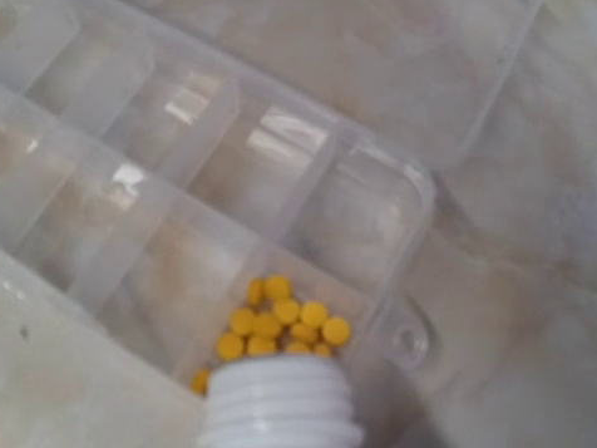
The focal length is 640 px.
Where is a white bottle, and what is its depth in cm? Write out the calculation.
Pixel: (281, 438)
Endpoints: (205, 427), (358, 427)
Size in pixels = 358 - 205 = 153 px
True size ≈ 2.2 cm
Distance = focal length · true size / size in pixels = 640 · 2.2 / 153 = 9.2 cm
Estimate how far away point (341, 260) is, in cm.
14.0
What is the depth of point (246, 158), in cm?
14.9
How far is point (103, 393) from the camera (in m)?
0.13
